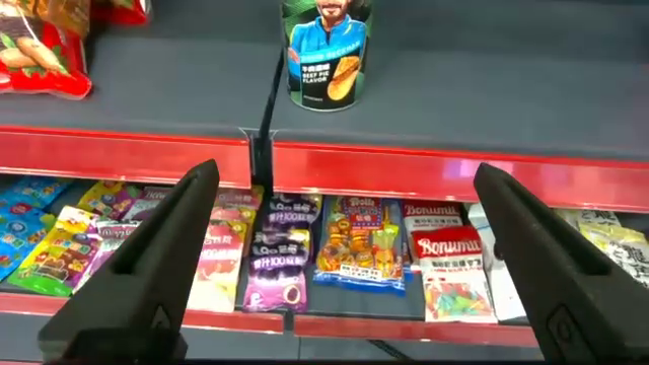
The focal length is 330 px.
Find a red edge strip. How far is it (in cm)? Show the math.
Location: (316, 167)
Edges: (459, 200), (462, 151)
Span in the image = sqrt((462 - 459)**2 + (200 - 151)**2) = 49 px
Actual span ~ 3.8 cm
Distance = focal length * actual span / span in the image = 330 * 3.8 / 49 = 25.6 cm
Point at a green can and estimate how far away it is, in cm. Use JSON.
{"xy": [328, 24], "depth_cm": 21.5}
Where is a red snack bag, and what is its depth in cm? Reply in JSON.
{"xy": [44, 24], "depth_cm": 27.9}
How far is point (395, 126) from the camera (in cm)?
25.5
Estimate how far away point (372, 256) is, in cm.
60.0
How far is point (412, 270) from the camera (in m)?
0.61
